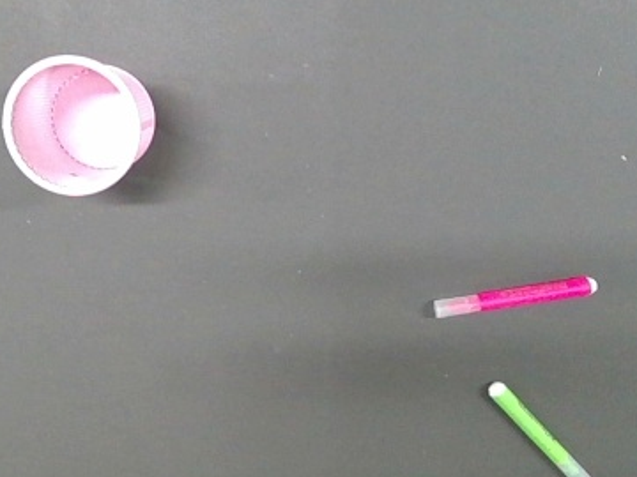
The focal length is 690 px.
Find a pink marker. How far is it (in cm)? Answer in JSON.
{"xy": [575, 287], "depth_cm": 56.5}
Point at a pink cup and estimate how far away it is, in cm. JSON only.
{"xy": [80, 117], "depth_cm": 53.5}
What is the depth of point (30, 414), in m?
0.61
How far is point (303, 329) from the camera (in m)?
0.58
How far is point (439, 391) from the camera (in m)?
0.60
